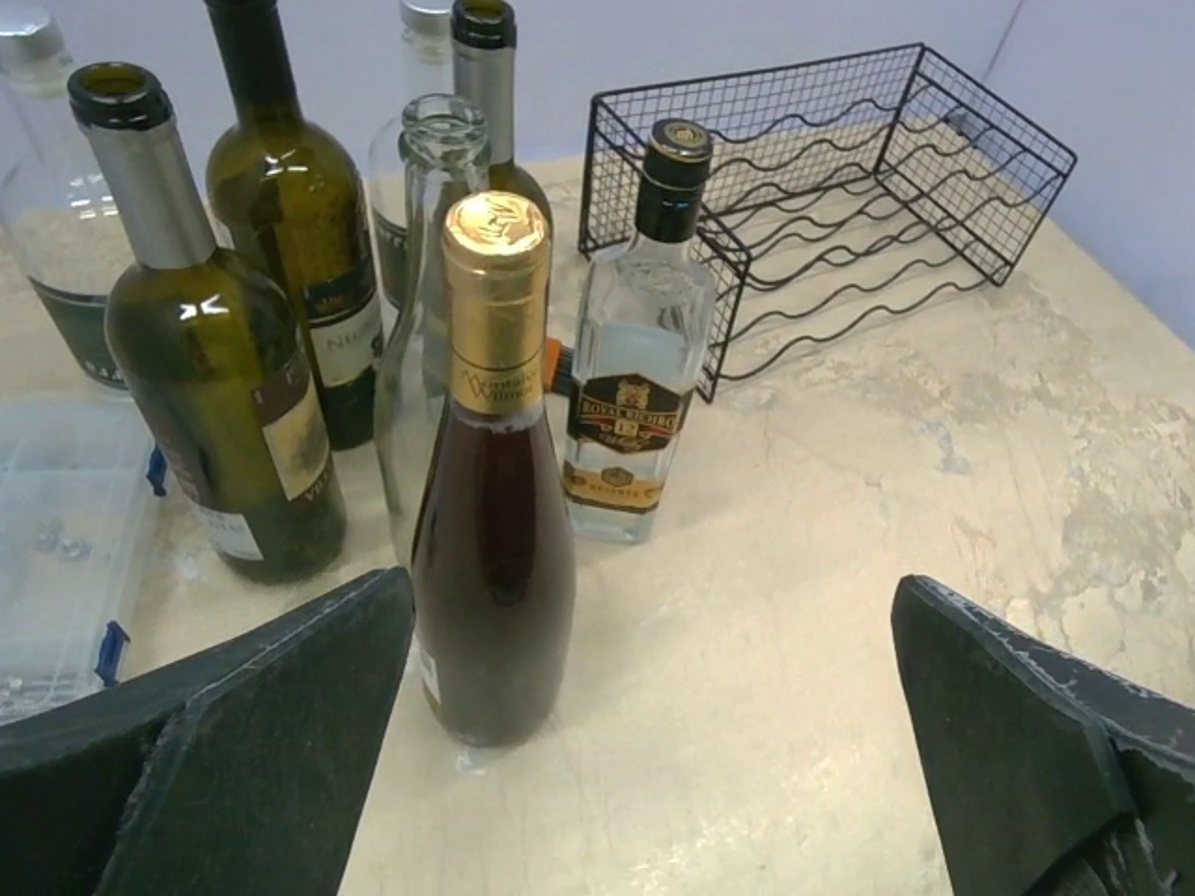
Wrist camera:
If the arm must stay on the far side of the gold-and-dark label seen at 630,411 from the white label seen at 228,523, which side of the gold-and-dark label seen at 630,411 should it be on, left or right?
A: right
B: left
Answer: A
Is the bottle seen at 200,322's pixel column index in the image higher than the gold-and-dark label seen at 630,411's?
A: yes
B: no
Answer: B
If a waterline drawn on the image rose steadily from its bottom edge, which of the white label seen at 228,523 or the bottle seen at 200,322 would it reach last?
A: the bottle
B: the white label
Answer: A
